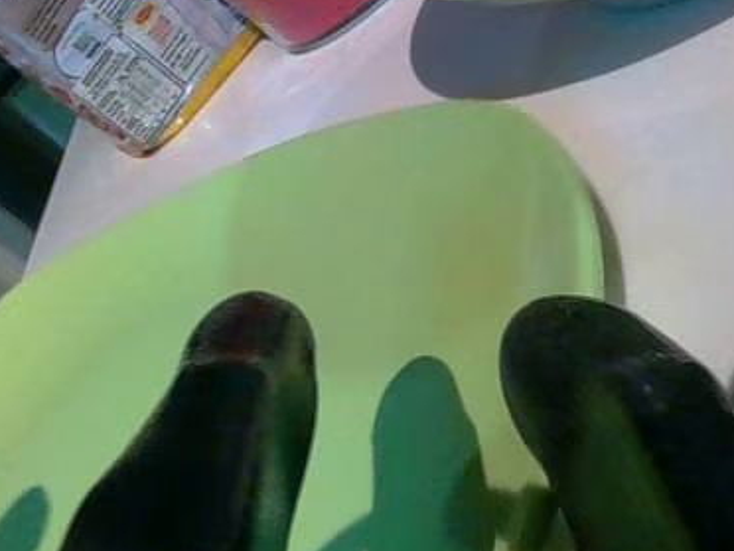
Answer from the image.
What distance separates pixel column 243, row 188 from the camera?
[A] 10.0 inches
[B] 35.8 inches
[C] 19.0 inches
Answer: [A] 10.0 inches
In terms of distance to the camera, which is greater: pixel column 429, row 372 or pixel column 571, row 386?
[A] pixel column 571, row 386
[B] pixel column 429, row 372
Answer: [B] pixel column 429, row 372
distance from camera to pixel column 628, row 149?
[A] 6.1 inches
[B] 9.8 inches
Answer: [A] 6.1 inches
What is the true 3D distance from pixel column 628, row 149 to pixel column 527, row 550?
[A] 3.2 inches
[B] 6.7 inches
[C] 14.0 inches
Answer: [A] 3.2 inches
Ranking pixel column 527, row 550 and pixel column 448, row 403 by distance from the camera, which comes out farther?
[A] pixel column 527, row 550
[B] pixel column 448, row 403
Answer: [B] pixel column 448, row 403
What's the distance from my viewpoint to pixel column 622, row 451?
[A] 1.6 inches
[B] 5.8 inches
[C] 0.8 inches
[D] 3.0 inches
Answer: [D] 3.0 inches
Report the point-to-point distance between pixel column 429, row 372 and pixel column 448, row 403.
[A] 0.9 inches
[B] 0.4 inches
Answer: [B] 0.4 inches
